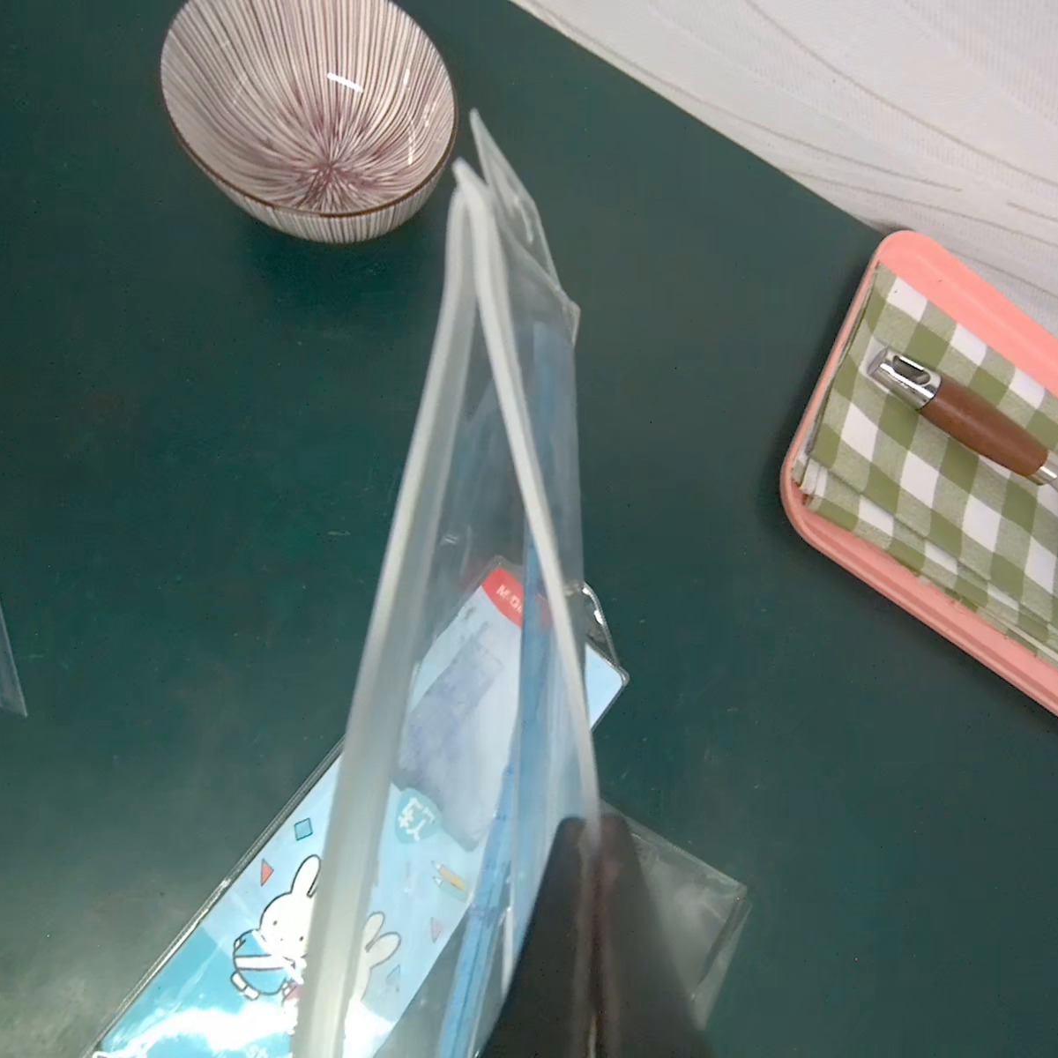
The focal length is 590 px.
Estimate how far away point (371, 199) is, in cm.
29.0
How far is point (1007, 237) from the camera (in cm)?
40.5
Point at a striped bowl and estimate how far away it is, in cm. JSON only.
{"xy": [308, 90], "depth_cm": 28.4}
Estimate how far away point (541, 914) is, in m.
0.07
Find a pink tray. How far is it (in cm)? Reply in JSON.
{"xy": [912, 255], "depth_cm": 38.8}
